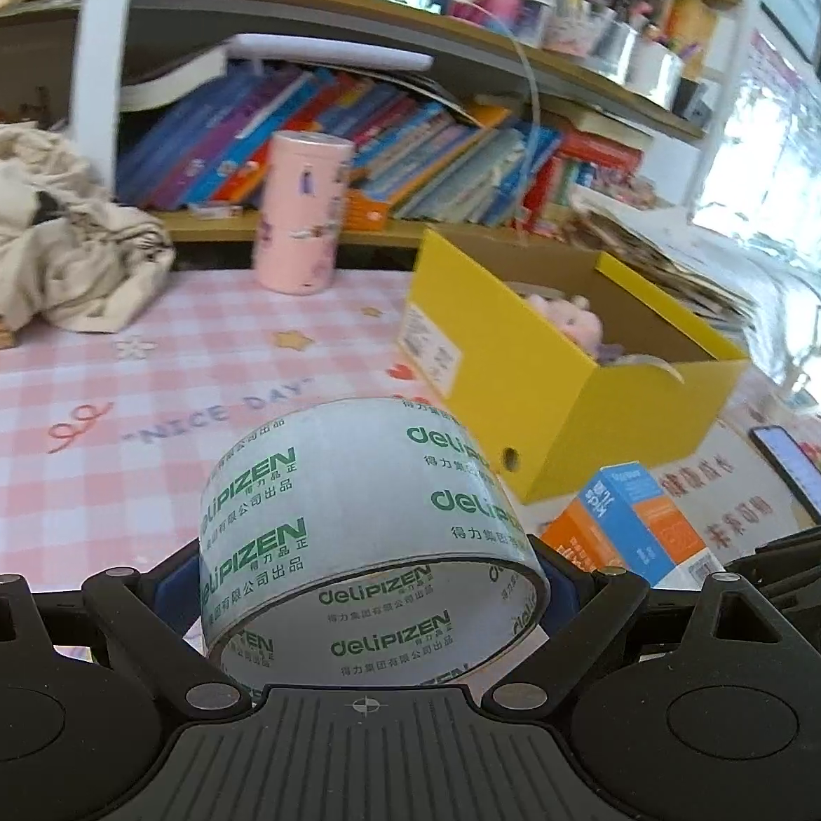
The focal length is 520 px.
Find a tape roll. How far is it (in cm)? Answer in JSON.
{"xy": [364, 551], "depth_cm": 8.7}
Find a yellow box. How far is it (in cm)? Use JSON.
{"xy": [551, 415], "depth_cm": 32.2}
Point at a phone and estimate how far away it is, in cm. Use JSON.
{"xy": [777, 446], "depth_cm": 49.9}
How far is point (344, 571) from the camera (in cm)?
8.5
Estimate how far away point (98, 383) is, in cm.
36.7
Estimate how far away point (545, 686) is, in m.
0.06
